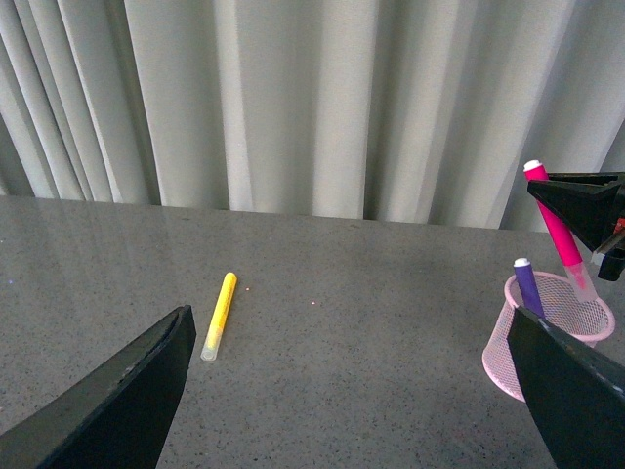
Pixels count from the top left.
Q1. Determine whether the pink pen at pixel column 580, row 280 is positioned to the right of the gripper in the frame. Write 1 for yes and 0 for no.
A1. 1

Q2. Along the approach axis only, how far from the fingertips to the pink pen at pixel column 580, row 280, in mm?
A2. About 193 mm.

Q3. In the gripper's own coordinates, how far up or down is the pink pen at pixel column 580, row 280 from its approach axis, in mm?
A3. Down by 127 mm.

